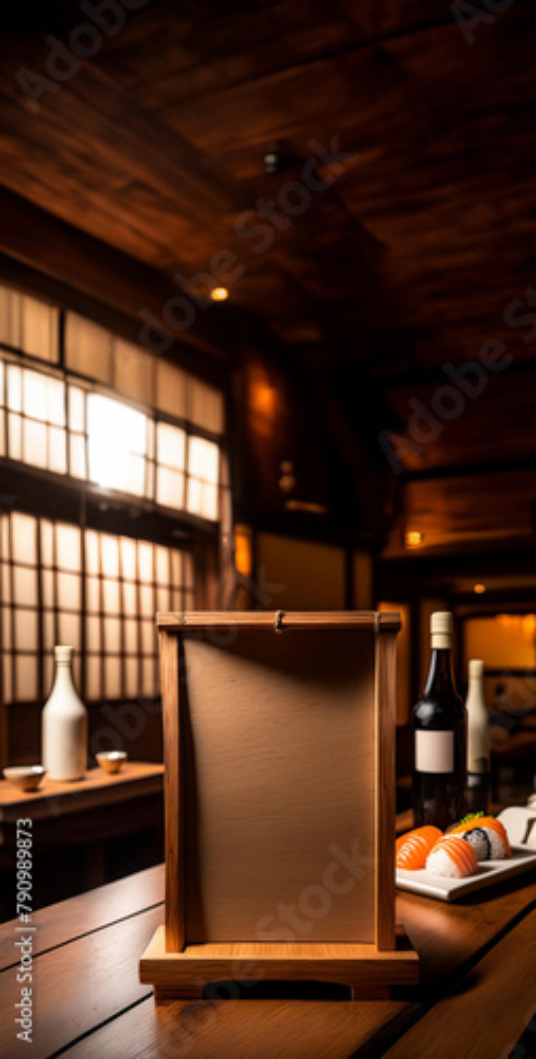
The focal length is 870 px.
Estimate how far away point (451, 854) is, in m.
1.250
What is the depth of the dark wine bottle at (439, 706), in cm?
144.5
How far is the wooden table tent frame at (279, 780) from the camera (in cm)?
87.6
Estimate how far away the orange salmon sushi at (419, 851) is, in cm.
129.8
